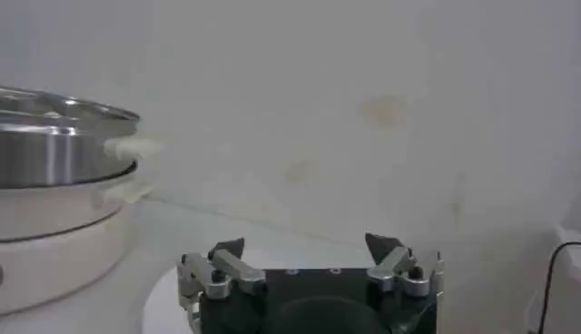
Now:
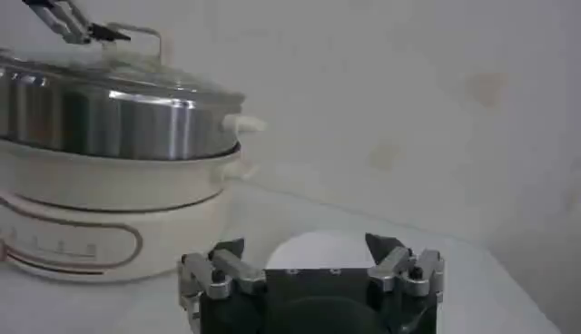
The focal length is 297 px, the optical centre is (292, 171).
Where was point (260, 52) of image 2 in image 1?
[182, 74]
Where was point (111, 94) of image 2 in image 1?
out of view
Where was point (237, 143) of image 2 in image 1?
[133, 164]
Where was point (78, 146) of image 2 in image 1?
out of view
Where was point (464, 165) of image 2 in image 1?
[372, 183]
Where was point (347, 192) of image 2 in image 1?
[269, 210]
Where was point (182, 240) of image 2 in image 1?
[70, 267]
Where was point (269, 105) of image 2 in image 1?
[192, 126]
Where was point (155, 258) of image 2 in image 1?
[34, 286]
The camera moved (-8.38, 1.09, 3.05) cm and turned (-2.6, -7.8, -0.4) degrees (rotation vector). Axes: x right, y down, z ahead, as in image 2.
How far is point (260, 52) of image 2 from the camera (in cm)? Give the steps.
Same point in image 1: (182, 74)
Lens distortion: small
Corrected for the turn = (182, 74) rotated by (2.6, 7.8, 0.4) degrees = (225, 62)
Disparity in x = 225 - 260 = -35 px
Pixels from centre = 225 - 292 = -67 px
Depth = (focal length * move right - pixels from centre * move ahead) / disparity = (297 * (-8.38) - (-67) * 3.05) / (-35) = (-2488.86 - (-204.35)) / (-35) = -2284.51 / (-35) = 65.3 cm
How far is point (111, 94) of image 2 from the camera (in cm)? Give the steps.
Same point in image 1: out of view, so can't triangulate
Estimated depth ≈ 26.4 cm
